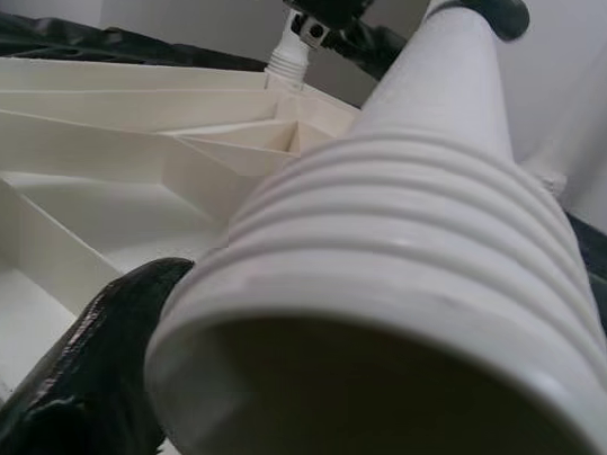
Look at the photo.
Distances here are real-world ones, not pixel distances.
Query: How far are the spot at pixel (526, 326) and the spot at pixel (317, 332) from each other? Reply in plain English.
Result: A string stretched from the spot at pixel (526, 326) to the spot at pixel (317, 332) would measure 3.1 centimeters.
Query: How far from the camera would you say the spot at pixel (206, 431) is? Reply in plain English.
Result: The camera is separated from the spot at pixel (206, 431) by 6.5 centimeters.
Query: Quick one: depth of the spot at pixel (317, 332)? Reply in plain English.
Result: The spot at pixel (317, 332) has a depth from the camera of 7.1 centimeters.
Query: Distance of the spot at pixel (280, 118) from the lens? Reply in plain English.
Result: From the viewpoint of this photo, the spot at pixel (280, 118) is 48.1 centimeters away.
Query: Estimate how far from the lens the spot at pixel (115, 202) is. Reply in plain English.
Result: The spot at pixel (115, 202) sits 23.0 centimeters from the camera.
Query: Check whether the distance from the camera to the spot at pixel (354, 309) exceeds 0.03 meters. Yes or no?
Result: yes
